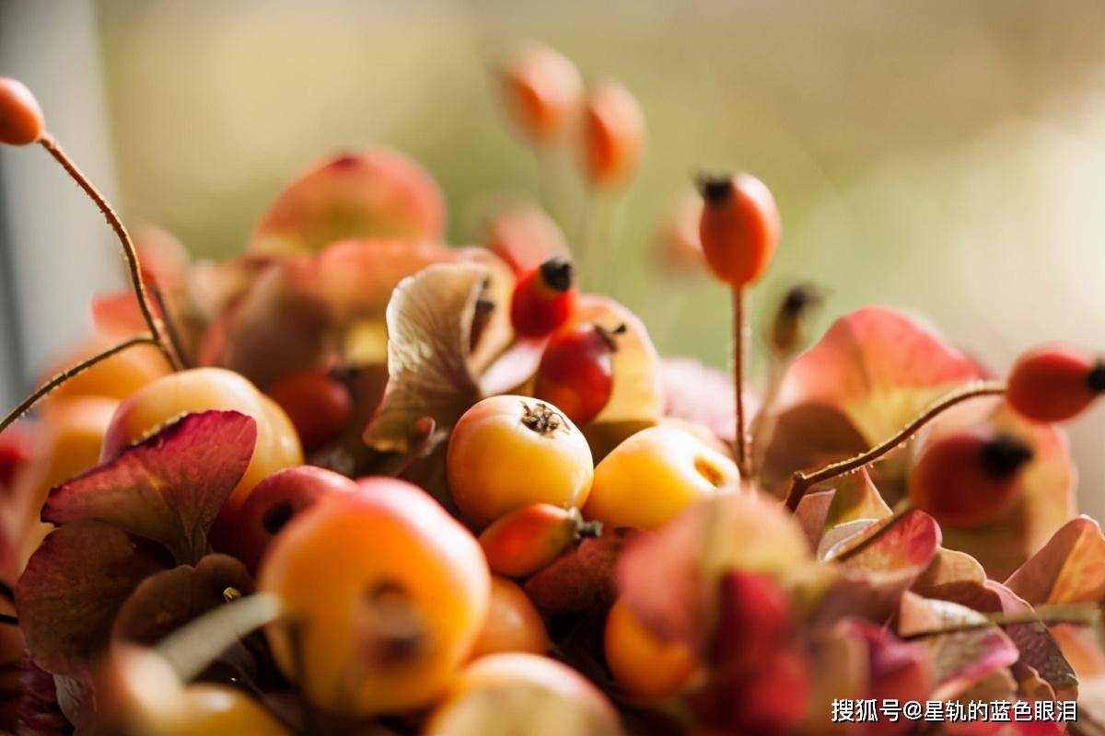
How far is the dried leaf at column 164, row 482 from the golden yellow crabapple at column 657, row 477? 6.3 cm
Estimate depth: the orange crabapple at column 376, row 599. 15.4 cm
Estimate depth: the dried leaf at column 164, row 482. 17.7 cm
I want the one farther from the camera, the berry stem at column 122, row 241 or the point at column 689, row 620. the berry stem at column 122, row 241
